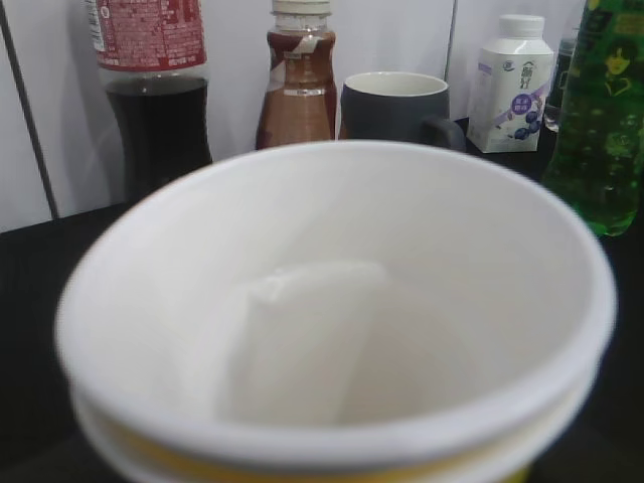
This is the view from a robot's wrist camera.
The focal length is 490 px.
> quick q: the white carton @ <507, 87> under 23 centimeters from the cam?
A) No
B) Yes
A) No
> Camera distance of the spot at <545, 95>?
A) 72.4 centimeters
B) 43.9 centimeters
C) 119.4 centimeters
B) 43.9 centimeters
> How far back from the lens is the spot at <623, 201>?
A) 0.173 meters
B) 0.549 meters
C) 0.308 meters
C) 0.308 meters
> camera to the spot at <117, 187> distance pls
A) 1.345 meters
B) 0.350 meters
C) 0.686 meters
B) 0.350 meters
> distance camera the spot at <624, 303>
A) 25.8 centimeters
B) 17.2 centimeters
A) 25.8 centimeters
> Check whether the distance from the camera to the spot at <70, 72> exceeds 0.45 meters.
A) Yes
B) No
B) No
